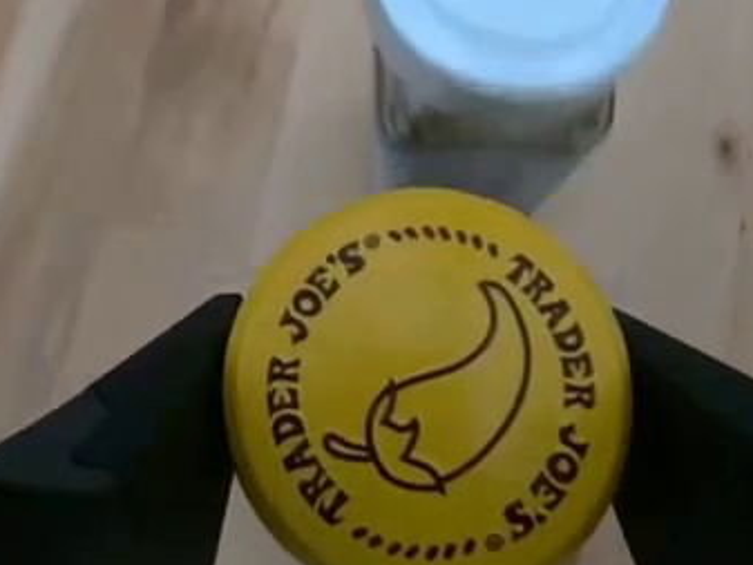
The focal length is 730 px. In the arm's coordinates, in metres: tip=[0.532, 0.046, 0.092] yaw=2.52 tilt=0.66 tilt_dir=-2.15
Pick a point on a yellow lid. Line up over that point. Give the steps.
Yellow lid: at (427, 387)
Spot straight below the gripper: (417, 332)
Gap right in the picture: about -0.001 m
Gap up in the picture: about -0.011 m
Picture right, in the arm's axes = (cos(yaw), sin(yaw)) = (cos(2.52), sin(2.52)) = (-0.813, 0.582)
Picture up, in the arm's axes = (-sin(yaw), cos(yaw)) = (-0.582, -0.813)
Move = gap right * picture right + gap up * picture up = -0.001 * (-0.813, 0.582) + (-0.011) * (-0.582, -0.813) = (0.007, 0.008) m
Target = tip + move = (0.532, 0.046) + (0.007, 0.008) = (0.539, 0.054) m
Length of the move = sqrt(0.007^2 + 0.008^2) = 0.011 m
Lined up to begin with (within 0.02 m)? 0.011 < 0.02, so yes
